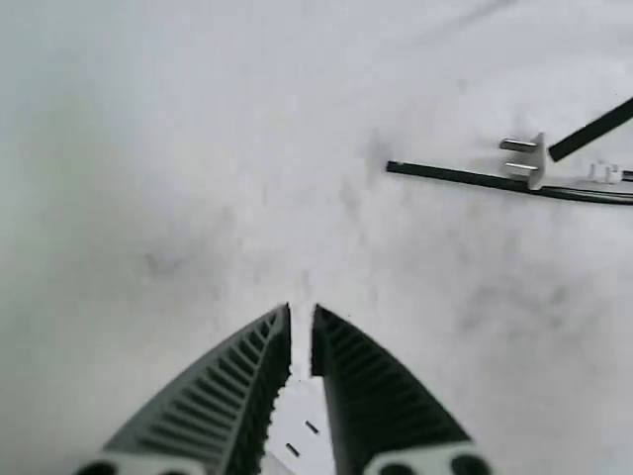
1. what is distance of the loose plug seen at (524, 158) to the camera
In cm, please. Tell me briefly.
Somewhere near 20.8 centimetres.
2. the depth at the white socket seen at (297, 439), in cm? Tell me briefly.
About 20.0 centimetres from the camera.
3. Estimate the real-world distance between the white socket seen at (297, 439) and the loose plug seen at (524, 158). In cm, please. Answer in a sentence.
My estimate is 16.5 centimetres.
4. distance from camera to point (29, 224), in cm? Answer in a sentence.
The depth is 22.8 centimetres.
5. Tell me the distance from the viewpoint to point (593, 365). In cm, please. Tell me briefly.
19.4 centimetres.
6. How far are point (515, 161) and point (14, 353) from each other, in cm? Tell me briefly.
Looks like 25.8 centimetres.
7. Compute the norm of the vector from point (499, 26) to point (95, 334). In cm, please. Tell me briefly.
About 24.7 centimetres.
